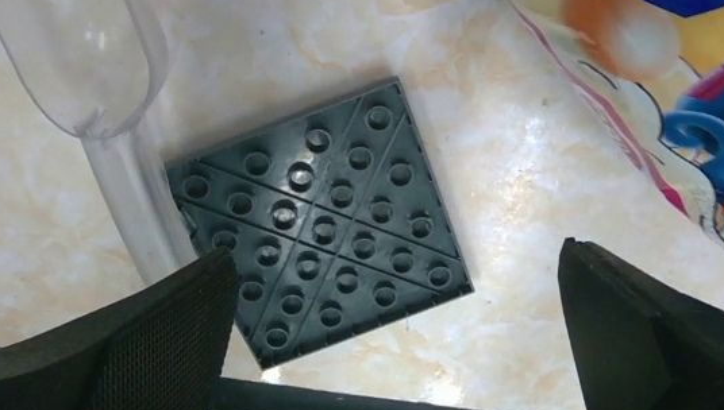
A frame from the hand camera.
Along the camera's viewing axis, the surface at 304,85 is 29 cm out.
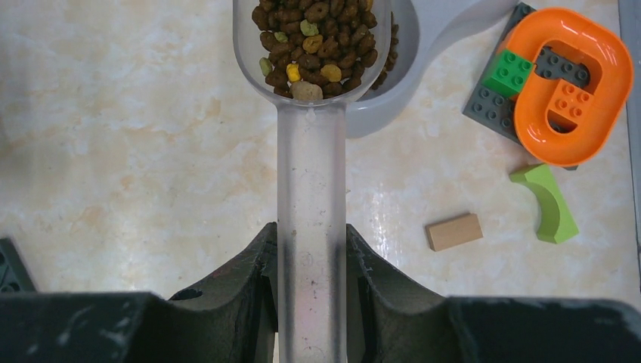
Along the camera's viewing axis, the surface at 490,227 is 33 cm out.
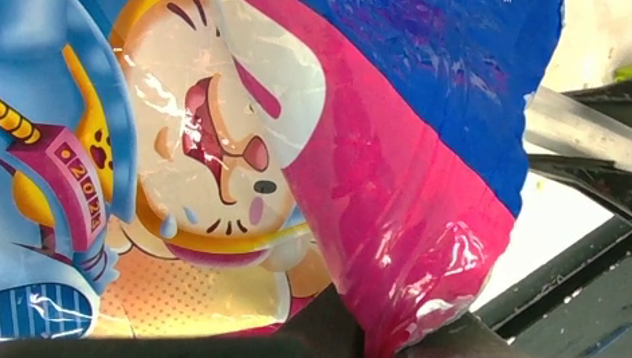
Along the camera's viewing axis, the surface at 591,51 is 37 cm out.
